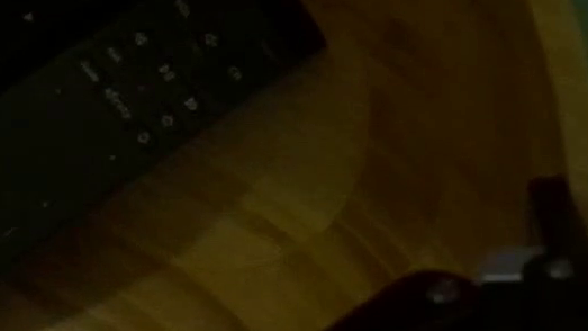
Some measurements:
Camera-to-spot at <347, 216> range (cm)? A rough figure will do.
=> Roughly 26 cm.
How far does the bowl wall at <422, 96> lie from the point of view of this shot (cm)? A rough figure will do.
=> 22 cm, roughly.
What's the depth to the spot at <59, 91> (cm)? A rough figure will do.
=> The spot at <59, 91> sits about 24 cm away.
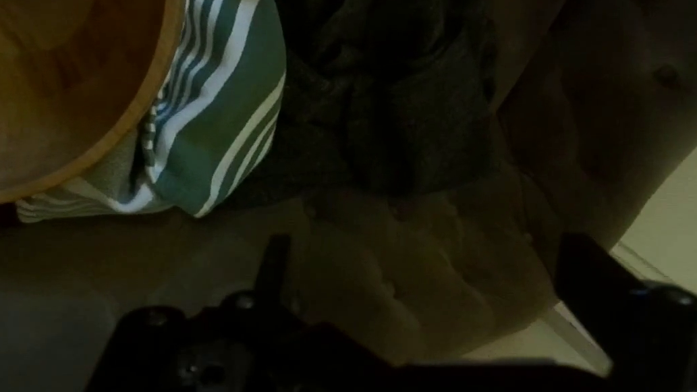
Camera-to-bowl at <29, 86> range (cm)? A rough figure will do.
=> Roughly 34 cm.
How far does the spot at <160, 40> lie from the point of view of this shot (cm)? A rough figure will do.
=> 26 cm, roughly.
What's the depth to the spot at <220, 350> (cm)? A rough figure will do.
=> The spot at <220, 350> sits about 11 cm away.
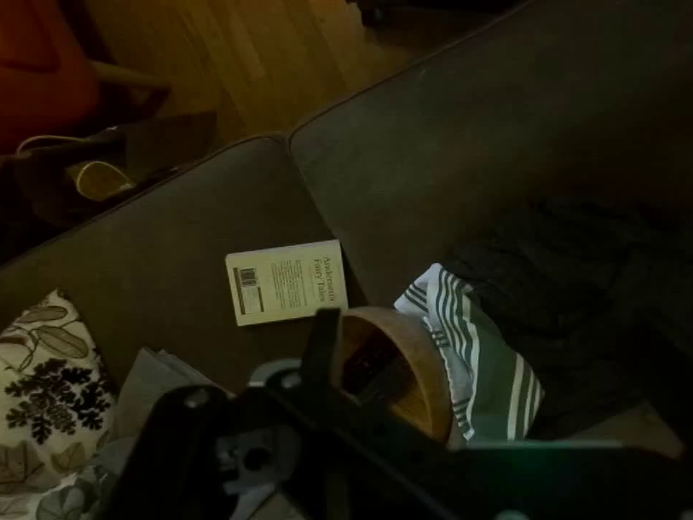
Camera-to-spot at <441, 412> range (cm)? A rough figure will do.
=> Roughly 76 cm.
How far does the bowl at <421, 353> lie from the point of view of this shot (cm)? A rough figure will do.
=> 76 cm, roughly.
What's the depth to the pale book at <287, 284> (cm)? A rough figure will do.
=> The pale book at <287, 284> sits about 94 cm away.
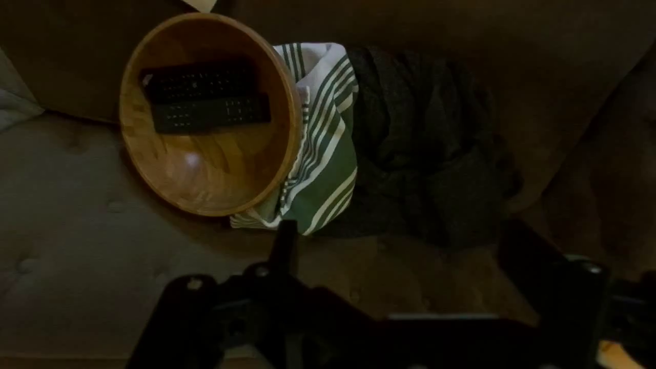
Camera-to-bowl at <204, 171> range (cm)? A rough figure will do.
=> Roughly 62 cm.
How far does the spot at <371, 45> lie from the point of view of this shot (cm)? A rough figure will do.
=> 59 cm, roughly.
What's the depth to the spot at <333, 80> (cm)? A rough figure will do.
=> The spot at <333, 80> sits about 56 cm away.
